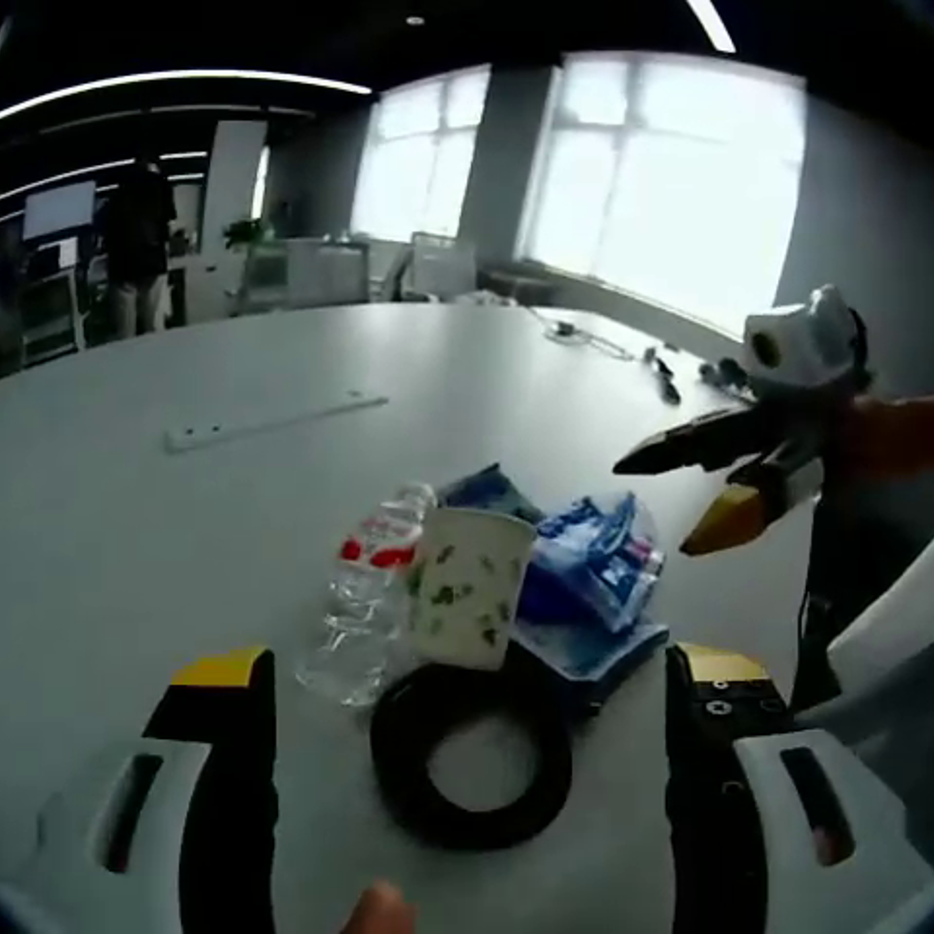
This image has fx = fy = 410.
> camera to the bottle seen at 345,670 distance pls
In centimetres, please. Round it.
Depth: 22cm.
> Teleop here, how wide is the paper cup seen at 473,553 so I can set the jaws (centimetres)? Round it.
It's about 5cm across.
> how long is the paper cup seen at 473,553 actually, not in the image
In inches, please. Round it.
Probably 3in.
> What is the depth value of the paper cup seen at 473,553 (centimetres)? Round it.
Estimated at 21cm.
